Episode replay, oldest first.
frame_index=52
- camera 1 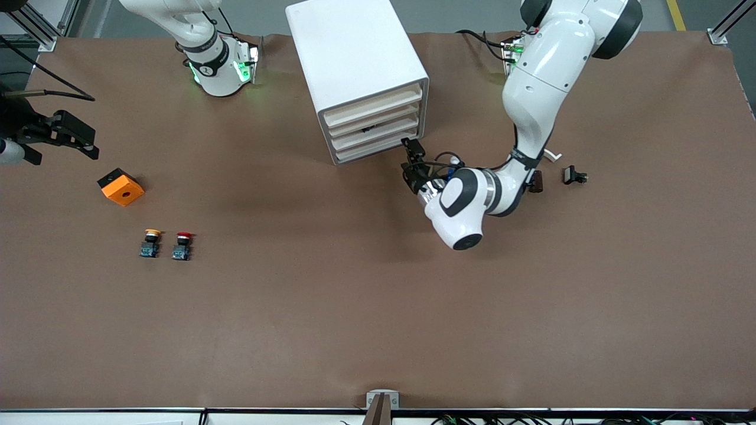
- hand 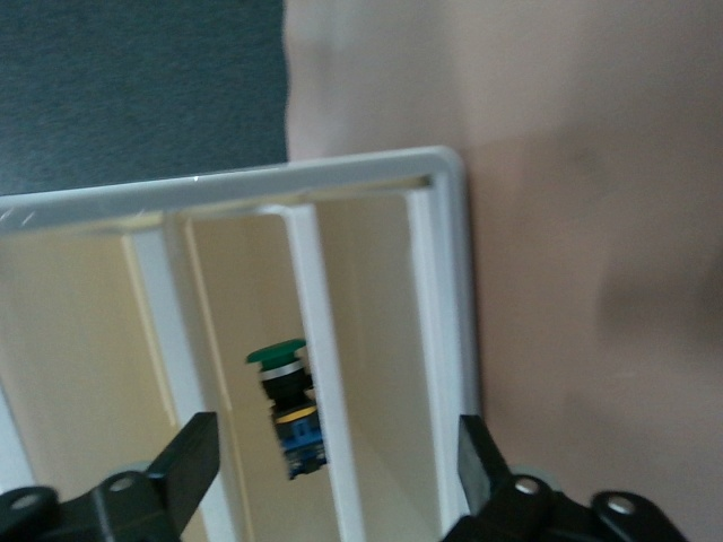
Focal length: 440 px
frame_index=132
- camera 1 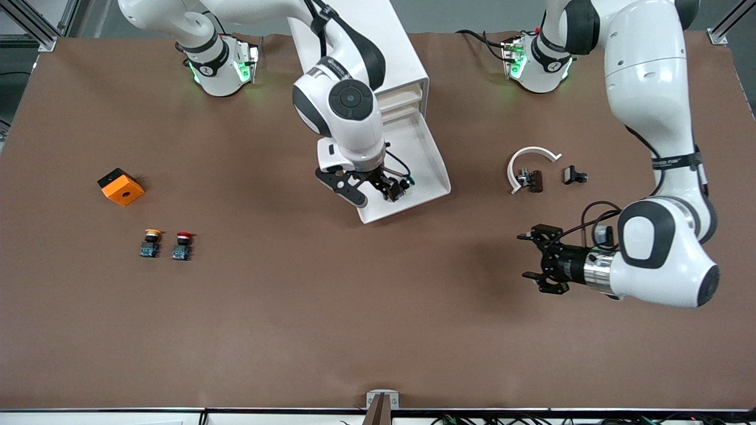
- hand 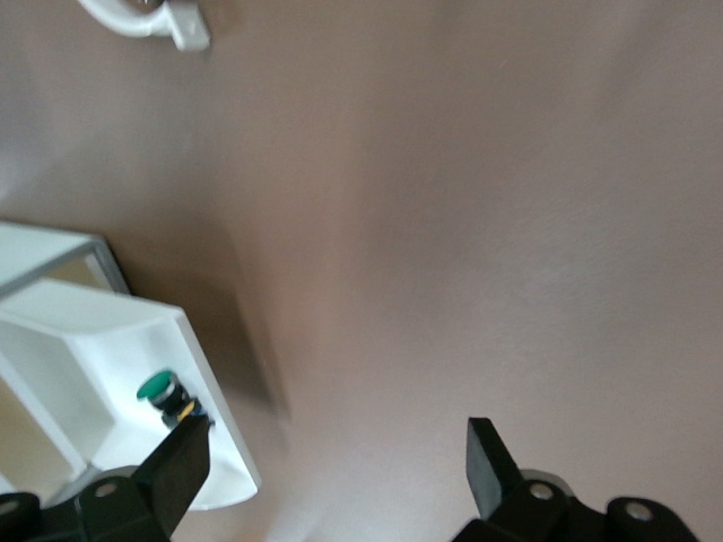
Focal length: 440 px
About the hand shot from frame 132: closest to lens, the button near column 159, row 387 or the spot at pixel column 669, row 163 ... the spot at pixel column 669, row 163
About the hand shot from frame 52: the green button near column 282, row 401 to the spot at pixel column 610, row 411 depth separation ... 3.9 inches
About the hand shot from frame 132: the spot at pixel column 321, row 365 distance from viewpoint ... 17.5 inches
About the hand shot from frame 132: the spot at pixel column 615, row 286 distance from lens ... 10.2 inches
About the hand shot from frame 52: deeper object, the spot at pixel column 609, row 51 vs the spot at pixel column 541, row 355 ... the spot at pixel column 541, row 355
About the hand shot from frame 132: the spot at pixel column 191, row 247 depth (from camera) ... 17.8 inches
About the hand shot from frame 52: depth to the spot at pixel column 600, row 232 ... 6.3 inches
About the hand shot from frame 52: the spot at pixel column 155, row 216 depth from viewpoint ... 7.3 inches
